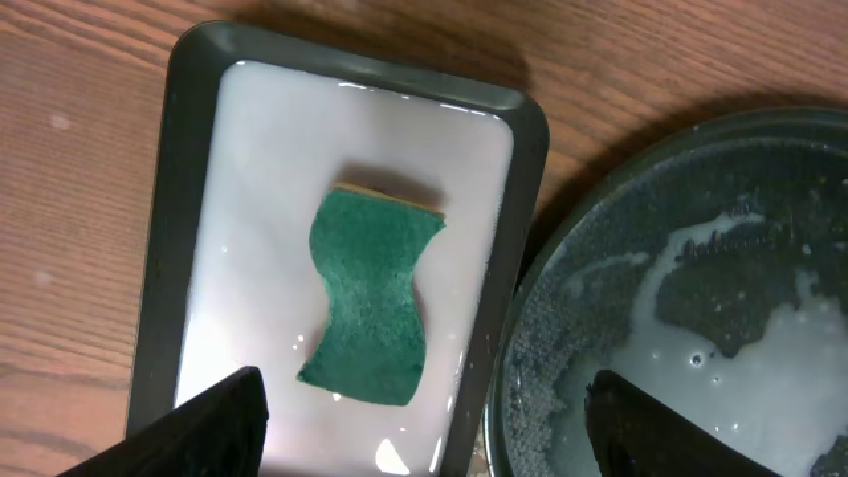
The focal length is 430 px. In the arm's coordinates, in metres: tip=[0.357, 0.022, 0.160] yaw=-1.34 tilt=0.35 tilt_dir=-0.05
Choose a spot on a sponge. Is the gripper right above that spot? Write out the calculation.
Sponge: at (372, 232)
Going straight down, the gripper lands at: (400, 269)
Gap right in the image ≈ -0.014 m
Gap up in the image ≈ 0.021 m
Image right, in the arm's axes = (cos(yaw), sin(yaw)) = (cos(-1.34), sin(-1.34)) = (0.229, -0.973)
Image up, in the arm's axes = (-sin(yaw), cos(yaw)) = (0.973, 0.229)
Move = gap right × image right + gap up × image up = -0.014 × (0.229, -0.973) + 0.021 × (0.973, 0.229) = (0.017, 0.018) m
New position = tip + move = (0.357, 0.022) + (0.017, 0.018) = (0.374, 0.040) m
Length of the move = √(0.017² + 0.018²) = 0.025 m
Lined up (within 0.02 m)? 0.025 ≥ 0.02, so no
